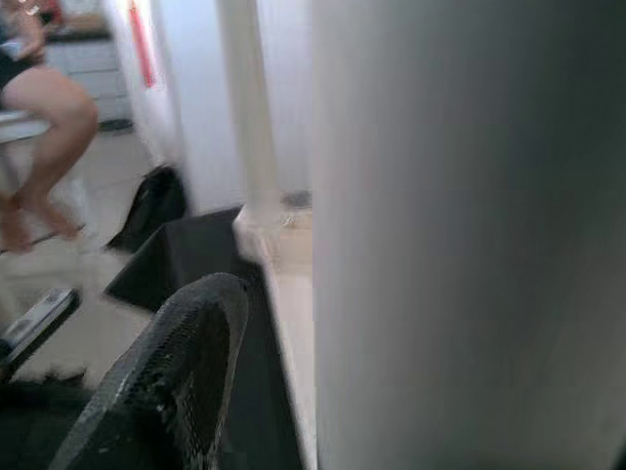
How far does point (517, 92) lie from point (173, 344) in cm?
6.9

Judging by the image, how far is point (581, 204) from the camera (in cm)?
7.4

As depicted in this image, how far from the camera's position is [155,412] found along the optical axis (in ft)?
0.197

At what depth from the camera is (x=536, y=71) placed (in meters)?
0.065

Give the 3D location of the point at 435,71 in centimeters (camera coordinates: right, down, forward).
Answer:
(2.0, -2.6, 6.6)

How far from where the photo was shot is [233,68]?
45.6 centimetres

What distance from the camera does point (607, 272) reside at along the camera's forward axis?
7.9 centimetres

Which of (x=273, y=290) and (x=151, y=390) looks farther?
(x=273, y=290)

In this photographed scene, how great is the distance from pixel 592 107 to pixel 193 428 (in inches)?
3.18

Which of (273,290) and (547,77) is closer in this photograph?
(547,77)

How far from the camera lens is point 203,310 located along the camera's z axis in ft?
0.247

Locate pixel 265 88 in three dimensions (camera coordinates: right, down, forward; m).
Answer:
(-0.056, -0.172, 0.487)

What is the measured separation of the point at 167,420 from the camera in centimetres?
6.0

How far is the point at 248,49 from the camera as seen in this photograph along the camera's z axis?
0.452 m

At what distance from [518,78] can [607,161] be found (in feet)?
0.072

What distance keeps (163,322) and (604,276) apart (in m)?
0.083

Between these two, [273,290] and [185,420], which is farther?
[273,290]

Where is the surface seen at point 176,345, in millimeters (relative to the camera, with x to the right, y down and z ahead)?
(-22, 18, 68)

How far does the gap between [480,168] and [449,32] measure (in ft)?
0.077

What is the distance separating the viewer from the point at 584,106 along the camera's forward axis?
0.219 ft

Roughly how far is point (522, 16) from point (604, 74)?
1.6cm
